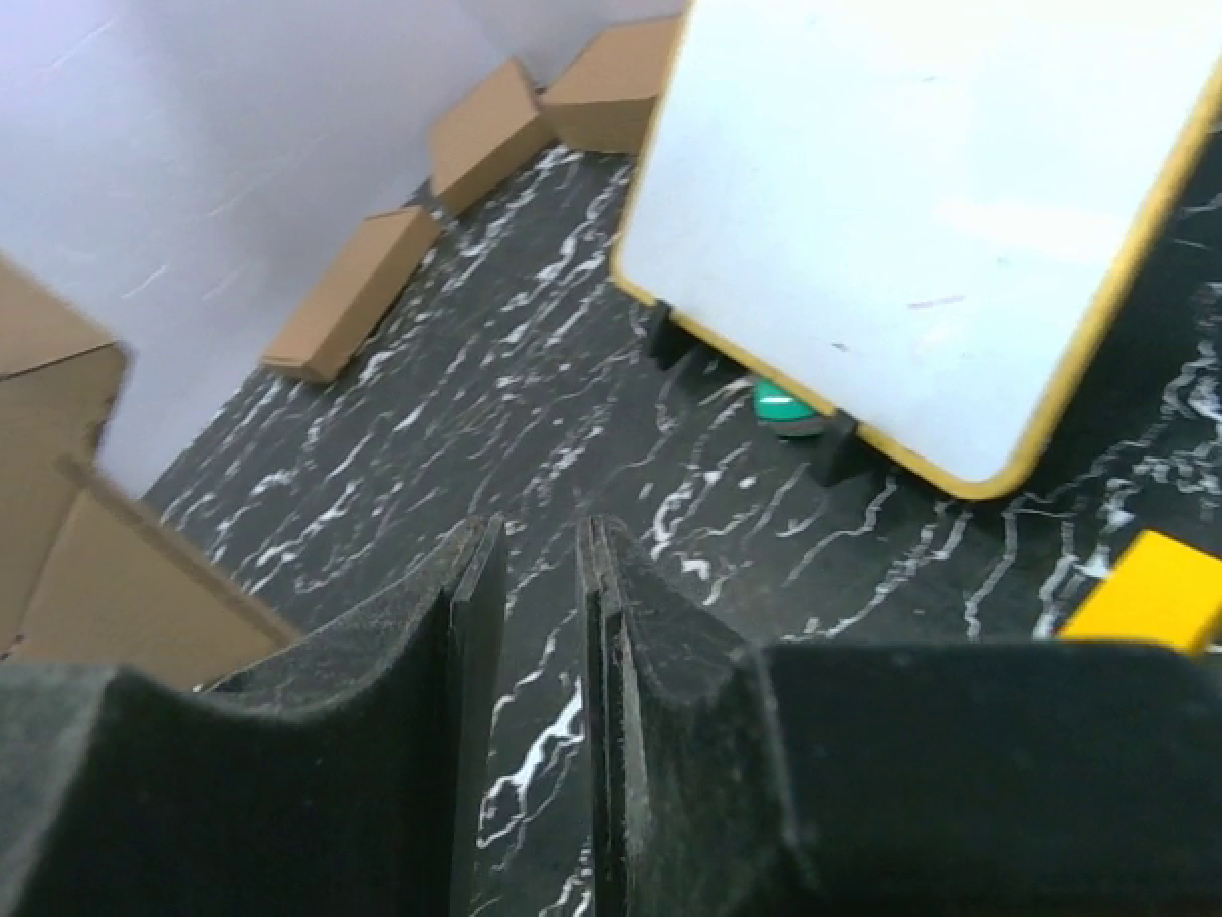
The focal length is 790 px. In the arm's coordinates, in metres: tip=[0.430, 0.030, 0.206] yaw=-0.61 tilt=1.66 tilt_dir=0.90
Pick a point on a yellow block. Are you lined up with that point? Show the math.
Yellow block: at (1162, 596)
Where the gripper would land if lowered vertically: (878, 825)
Offset right in the picture ≈ 0.106 m
Offset up in the picture ≈ 0.037 m
Picture right, in the arm's axes = (cos(yaw), sin(yaw)) = (cos(-0.61), sin(-0.61)) = (0.820, -0.573)
Picture up, in the arm's axes = (-sin(yaw), cos(yaw)) = (0.573, 0.820)
Move = offset right × picture right + offset up × picture up = 0.106 × (0.820, -0.573) + 0.037 × (0.573, 0.820) = (0.108, -0.030) m
Goal = tip + move = (0.430, 0.030) + (0.108, -0.030) = (0.538, 0.000) m
Distance to move = √(0.108² + (-0.030)²) = 0.112 m
Lined up (within 0.02 m)? 0.112 ≥ 0.02, so no
